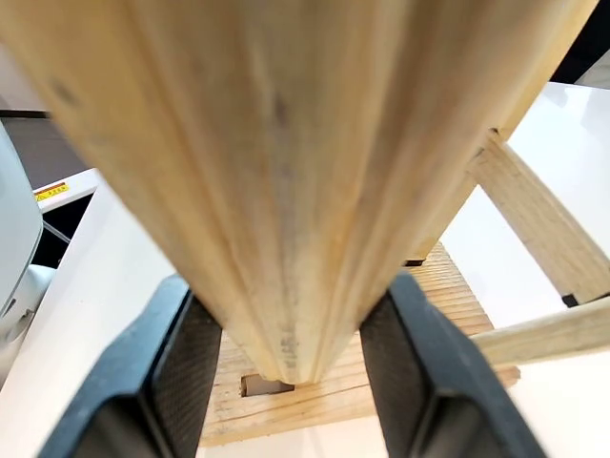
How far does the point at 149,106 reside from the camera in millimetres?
33

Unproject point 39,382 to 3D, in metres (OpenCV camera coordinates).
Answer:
(-0.179, 0.094, 0.196)

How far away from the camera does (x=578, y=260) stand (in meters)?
0.125

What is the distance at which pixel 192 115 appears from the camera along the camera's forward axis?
3.4 cm

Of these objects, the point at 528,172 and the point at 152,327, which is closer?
the point at 152,327

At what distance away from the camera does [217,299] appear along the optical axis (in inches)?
2.58

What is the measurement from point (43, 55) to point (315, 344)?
0.078 metres

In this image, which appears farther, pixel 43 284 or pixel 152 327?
pixel 43 284

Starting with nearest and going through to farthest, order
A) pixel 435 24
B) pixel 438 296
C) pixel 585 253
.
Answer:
pixel 435 24, pixel 585 253, pixel 438 296

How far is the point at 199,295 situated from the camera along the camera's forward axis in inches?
2.64

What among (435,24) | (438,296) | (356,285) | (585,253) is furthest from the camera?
(438,296)

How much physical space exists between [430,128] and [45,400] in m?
0.268

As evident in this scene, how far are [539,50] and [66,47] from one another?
5.1cm

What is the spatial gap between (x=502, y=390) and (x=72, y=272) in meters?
0.305

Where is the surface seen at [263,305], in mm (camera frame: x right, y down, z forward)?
(-8, 13, 64)

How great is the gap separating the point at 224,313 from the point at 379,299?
0.039 m

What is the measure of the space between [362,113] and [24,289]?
0.977 feet

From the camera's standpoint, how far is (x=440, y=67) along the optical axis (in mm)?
31

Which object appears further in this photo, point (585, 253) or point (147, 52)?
point (585, 253)

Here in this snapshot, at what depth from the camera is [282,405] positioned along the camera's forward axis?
169mm

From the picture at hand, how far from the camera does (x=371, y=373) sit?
0.079m

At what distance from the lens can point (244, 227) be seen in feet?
0.151

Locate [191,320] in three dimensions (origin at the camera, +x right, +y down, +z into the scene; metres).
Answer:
(-0.026, 0.018, 0.068)
